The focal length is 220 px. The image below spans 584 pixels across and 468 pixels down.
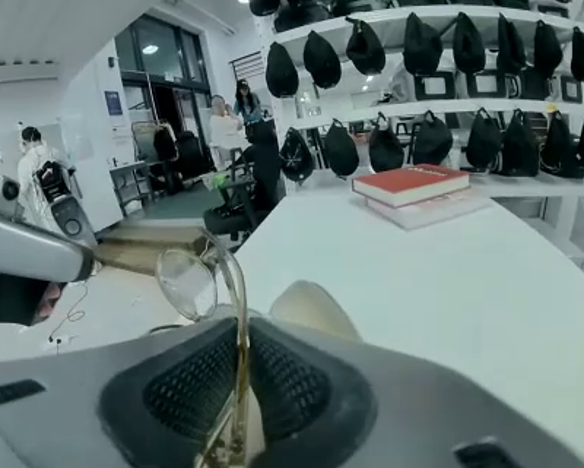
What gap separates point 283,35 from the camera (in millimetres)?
751

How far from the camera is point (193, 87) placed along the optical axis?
168.35 inches

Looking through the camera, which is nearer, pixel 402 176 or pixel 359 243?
pixel 359 243

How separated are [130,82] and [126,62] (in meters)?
0.473

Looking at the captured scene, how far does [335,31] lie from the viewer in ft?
2.397

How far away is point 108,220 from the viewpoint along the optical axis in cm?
224.9

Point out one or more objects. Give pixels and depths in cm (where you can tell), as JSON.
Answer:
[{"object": "red book", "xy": [412, 183], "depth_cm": 45.1}, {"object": "glasses", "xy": [193, 277]}]

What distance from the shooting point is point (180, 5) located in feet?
9.836

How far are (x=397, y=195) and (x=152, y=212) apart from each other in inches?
123.88

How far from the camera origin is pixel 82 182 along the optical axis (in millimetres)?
1860

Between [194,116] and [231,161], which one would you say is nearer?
[231,161]

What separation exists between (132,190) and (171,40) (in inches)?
157.83

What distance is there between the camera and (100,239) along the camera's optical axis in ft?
6.938

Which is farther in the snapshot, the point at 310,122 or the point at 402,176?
the point at 310,122

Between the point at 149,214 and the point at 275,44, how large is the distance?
9.023ft

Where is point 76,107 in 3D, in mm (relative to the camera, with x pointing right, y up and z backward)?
(-2898, 1676, -1819)

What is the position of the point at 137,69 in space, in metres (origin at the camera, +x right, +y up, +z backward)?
(-2.890, 3.160, -2.883)

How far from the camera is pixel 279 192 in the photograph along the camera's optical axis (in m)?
1.620
